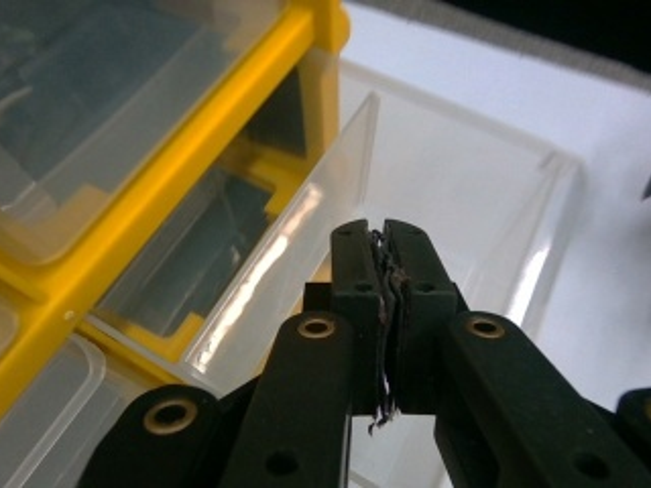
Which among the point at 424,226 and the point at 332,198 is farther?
the point at 424,226

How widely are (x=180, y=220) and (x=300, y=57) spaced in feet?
0.332

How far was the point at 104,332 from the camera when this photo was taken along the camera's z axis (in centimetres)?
11.2

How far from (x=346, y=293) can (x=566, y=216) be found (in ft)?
1.116

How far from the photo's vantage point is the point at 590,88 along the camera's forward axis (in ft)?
1.390

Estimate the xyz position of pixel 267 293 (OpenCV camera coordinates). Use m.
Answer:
(-0.019, 0.016, 0.146)

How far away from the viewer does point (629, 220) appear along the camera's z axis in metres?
0.353

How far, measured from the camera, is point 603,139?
39.4cm

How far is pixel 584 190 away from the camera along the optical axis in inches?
14.52

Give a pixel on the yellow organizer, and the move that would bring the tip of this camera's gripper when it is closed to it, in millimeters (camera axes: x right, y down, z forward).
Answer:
(198, 173), offset (-49, -27, 16)

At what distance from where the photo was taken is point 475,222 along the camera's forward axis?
18.7 cm

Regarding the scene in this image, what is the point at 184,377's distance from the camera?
0.364 feet

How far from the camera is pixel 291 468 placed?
0.049 meters

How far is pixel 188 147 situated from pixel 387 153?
8.9 cm

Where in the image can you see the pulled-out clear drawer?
(470, 204)

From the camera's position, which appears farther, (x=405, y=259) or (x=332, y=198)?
(x=332, y=198)

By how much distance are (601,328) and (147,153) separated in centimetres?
32.5

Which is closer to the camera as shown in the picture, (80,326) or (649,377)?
(80,326)

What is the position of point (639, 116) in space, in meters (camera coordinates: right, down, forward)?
(0.295, -0.119, 0.405)
